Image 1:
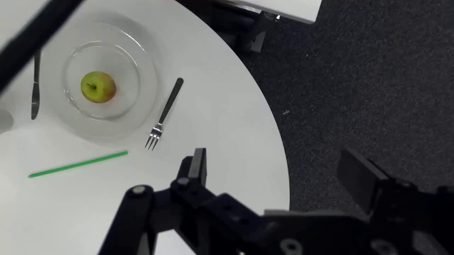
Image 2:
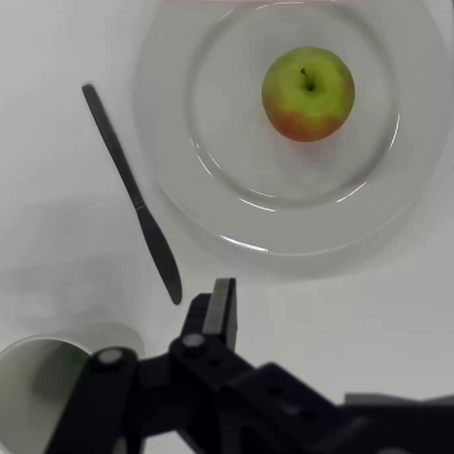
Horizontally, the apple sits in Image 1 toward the left.
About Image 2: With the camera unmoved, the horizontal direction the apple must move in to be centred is left.
